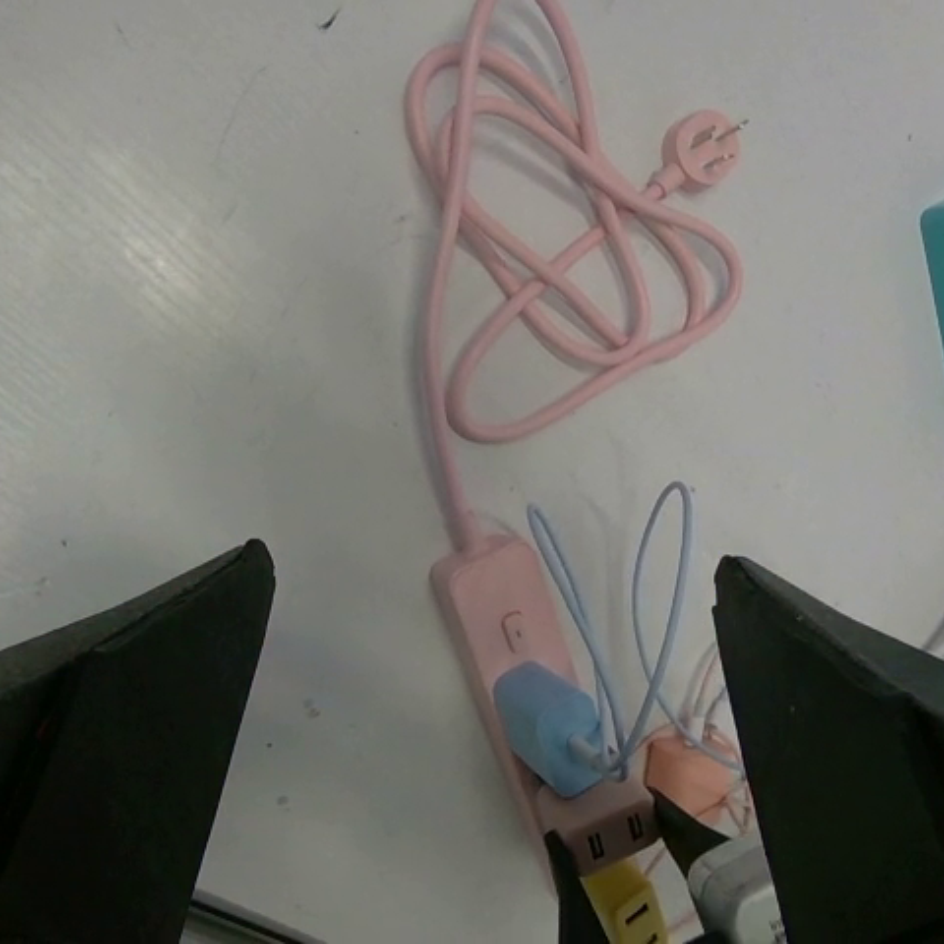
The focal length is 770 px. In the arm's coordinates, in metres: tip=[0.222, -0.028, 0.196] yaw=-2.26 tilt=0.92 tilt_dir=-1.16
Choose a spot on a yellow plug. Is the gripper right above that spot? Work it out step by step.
Yellow plug: at (624, 895)
Where the gripper would land: (272, 482)
Error right in the image ~ 0.129 m
Error up in the image ~ -0.179 m
Image right, in the arm's axes = (cos(yaw), sin(yaw)) = (cos(-2.26), sin(-2.26)) = (-0.636, -0.772)
Image up, in the arm's axes = (-sin(yaw), cos(yaw)) = (0.772, -0.636)
Move = error right * image right + error up * image up = 0.129 * (-0.636, -0.772) + (-0.179) * (0.772, -0.636) = (-0.220, 0.014) m
New position = tip + move = (0.222, -0.028) + (-0.220, 0.014) = (0.002, -0.014) m
Length of the move = sqrt((-0.220)**2 + 0.014**2) = 0.220 m
Lined up (within 0.02 m)? 0.220 >= 0.02, so no
